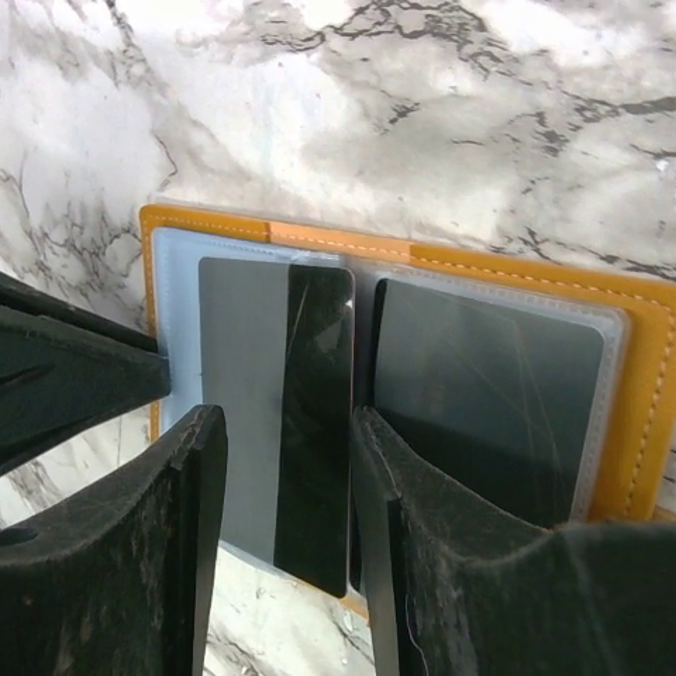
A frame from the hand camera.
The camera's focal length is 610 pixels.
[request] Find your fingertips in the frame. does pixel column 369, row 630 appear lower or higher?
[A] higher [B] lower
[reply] B
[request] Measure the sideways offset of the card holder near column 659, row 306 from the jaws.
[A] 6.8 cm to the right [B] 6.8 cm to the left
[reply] A
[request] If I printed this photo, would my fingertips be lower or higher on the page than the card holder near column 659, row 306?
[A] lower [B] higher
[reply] A
